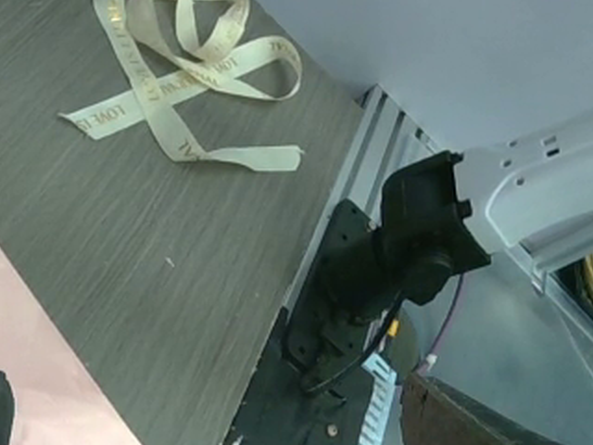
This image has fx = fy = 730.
Query: I want to know how far the spot at pixel (536, 355) is from the camera.
Result: 81.4 centimetres from the camera.
Query: Give an estimate of the distance between the spot at pixel (571, 184) and the spot at pixel (23, 316).
Result: approx 34.4 centimetres
Query: Can you tell how far the spot at pixel (228, 243) is from the camera?
Result: Roughly 57.0 centimetres.
Query: Depth reading at the spot at pixel (340, 356)?
Result: The camera is 57.9 centimetres from the spot at pixel (340, 356).
Query: Farther one, the spot at pixel (34, 106) or the spot at pixel (23, 316)?
Result: the spot at pixel (34, 106)
